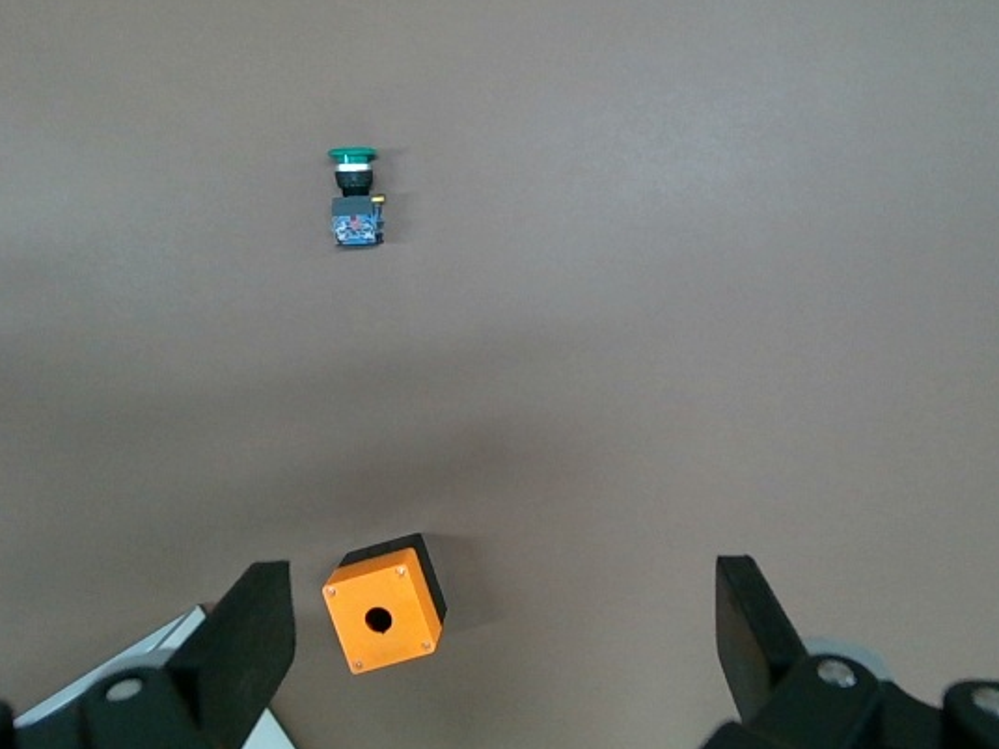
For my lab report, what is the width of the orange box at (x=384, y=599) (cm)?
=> My estimate is 8.7 cm.
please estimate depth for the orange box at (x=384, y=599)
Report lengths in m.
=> Close to 0.572 m.
